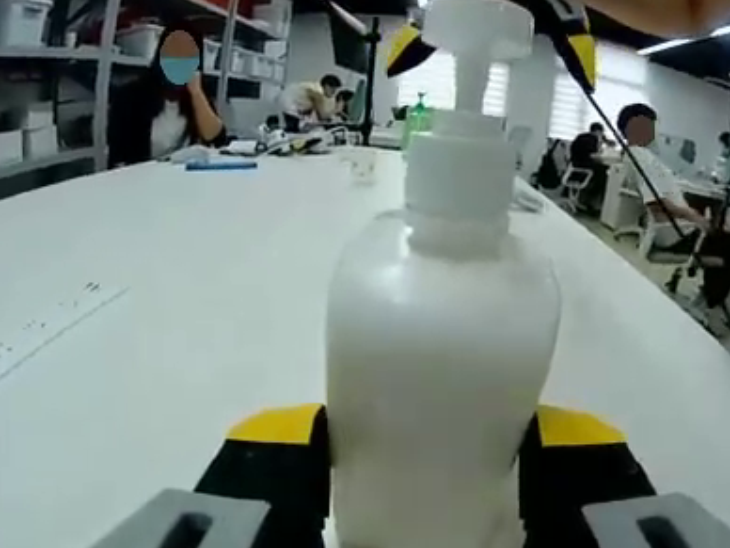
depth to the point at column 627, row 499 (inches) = 2.3
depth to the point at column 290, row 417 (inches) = 4.2
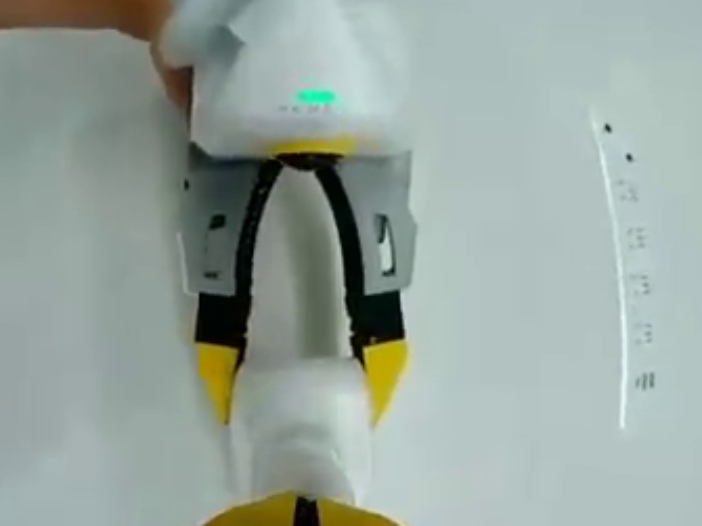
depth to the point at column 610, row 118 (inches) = 14.7
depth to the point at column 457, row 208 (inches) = 13.0
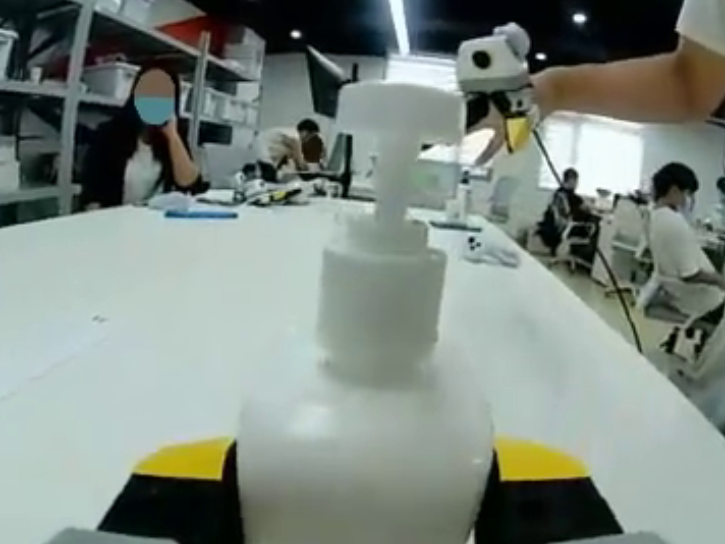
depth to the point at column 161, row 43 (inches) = 103.1
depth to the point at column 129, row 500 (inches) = 2.9
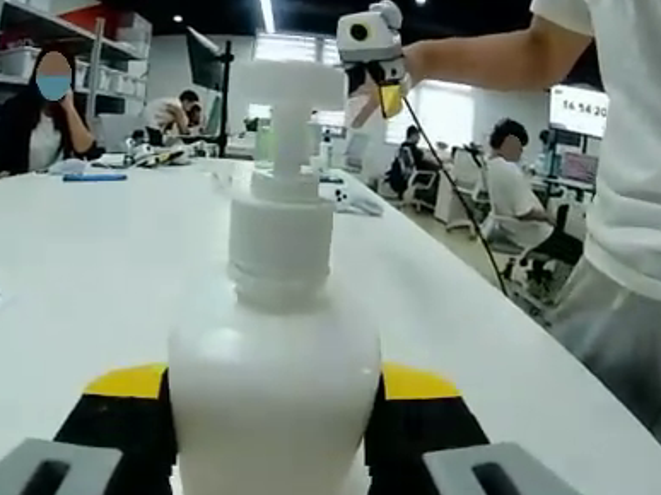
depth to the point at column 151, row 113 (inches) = 145.7
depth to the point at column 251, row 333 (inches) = 3.5
